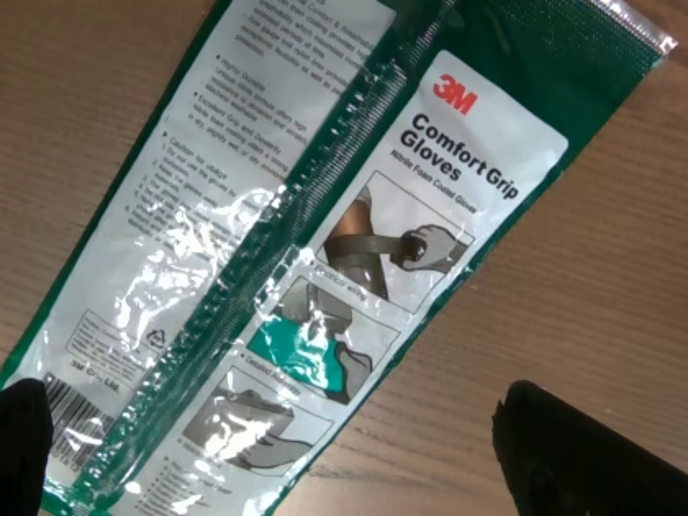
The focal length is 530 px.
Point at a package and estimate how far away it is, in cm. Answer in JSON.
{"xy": [416, 59], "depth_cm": 17.9}
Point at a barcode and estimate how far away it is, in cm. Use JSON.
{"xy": [81, 423], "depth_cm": 22.4}
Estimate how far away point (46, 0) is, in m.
0.191
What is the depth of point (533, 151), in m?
0.188
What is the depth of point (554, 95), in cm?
18.4
